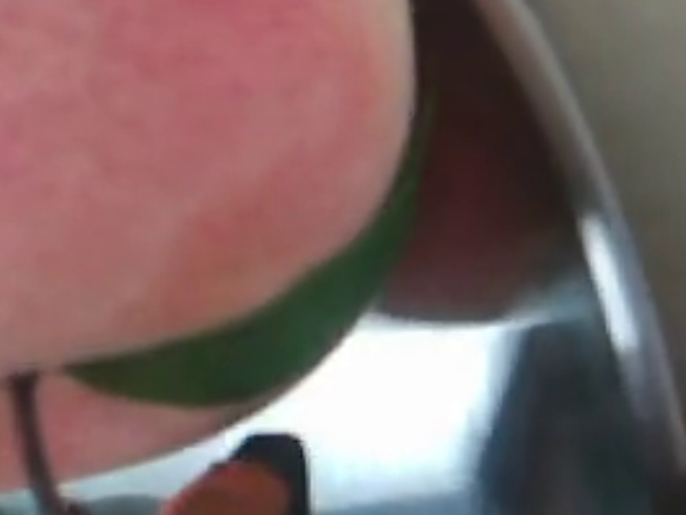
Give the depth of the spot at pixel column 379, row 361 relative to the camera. about 5.1 inches
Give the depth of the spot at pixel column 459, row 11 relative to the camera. about 4.6 inches
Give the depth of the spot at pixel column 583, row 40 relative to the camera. about 5.0 inches
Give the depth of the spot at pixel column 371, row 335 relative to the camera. about 5.1 inches
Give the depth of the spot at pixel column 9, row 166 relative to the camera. about 3.2 inches
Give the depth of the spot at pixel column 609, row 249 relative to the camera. about 4.5 inches
